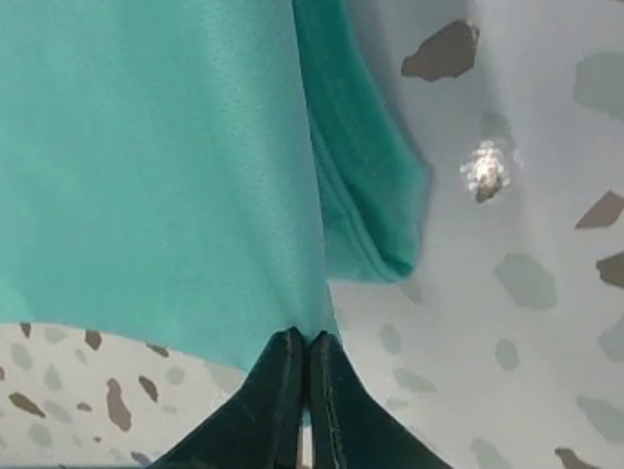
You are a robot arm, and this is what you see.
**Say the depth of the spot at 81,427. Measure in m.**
0.326 m.

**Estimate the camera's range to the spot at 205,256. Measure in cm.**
21.8 cm.

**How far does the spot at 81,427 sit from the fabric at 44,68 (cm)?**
18.0 cm.

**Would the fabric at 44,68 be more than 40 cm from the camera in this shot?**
Nope.

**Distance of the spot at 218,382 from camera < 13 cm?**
Nope.

